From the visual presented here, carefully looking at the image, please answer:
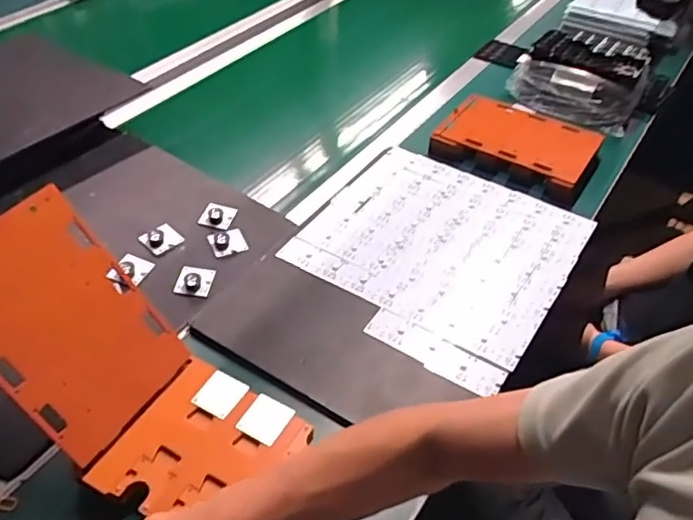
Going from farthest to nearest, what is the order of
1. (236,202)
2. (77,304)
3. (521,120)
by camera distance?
(521,120) > (236,202) > (77,304)

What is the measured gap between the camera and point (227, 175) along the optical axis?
185.2cm

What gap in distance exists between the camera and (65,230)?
23.66 inches

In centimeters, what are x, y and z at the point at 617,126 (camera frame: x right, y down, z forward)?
(45.5, -22.4, 102.7)

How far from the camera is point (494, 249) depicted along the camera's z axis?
0.840 m

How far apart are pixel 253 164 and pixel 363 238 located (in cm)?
107.3

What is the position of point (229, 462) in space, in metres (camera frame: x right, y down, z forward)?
(-0.117, 0.202, 0.610)

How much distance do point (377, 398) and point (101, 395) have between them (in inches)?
11.44

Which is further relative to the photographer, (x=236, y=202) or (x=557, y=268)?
(x=236, y=202)

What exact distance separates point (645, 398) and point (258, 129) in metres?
1.493

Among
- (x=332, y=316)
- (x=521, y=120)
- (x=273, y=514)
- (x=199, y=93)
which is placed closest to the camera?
(x=273, y=514)

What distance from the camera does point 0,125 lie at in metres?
0.884

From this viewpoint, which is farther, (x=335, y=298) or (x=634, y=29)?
(x=634, y=29)

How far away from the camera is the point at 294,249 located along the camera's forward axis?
2.789ft

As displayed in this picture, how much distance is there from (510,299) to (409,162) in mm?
303

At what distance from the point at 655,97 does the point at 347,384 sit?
0.748m

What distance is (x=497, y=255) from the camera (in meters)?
0.833

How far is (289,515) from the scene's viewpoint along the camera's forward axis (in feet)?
1.553

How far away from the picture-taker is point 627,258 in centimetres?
101.9

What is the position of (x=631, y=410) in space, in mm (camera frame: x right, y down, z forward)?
(155, 82, 333)

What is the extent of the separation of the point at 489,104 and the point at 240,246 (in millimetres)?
493

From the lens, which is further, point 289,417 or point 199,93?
point 199,93

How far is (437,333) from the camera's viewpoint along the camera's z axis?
2.448 feet
